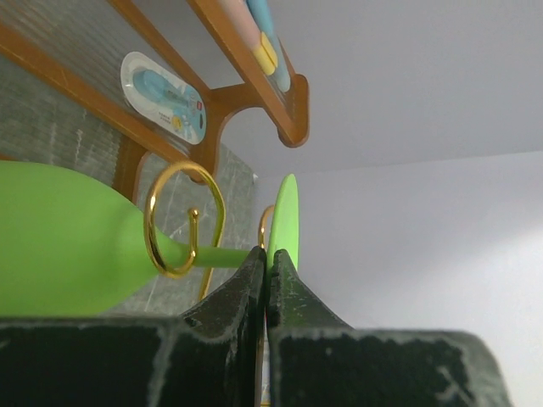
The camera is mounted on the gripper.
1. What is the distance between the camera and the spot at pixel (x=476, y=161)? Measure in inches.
37.0 in.
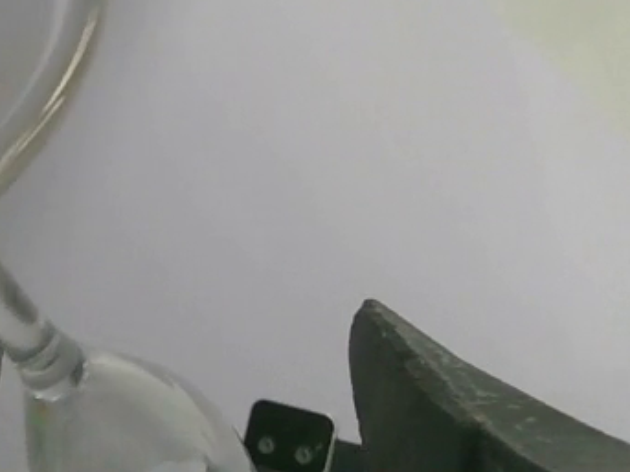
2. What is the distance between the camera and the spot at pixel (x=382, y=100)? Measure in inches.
28.6 in.
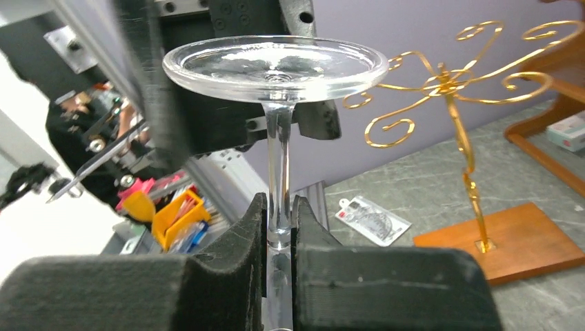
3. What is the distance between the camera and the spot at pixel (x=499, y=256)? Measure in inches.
18.4 in.
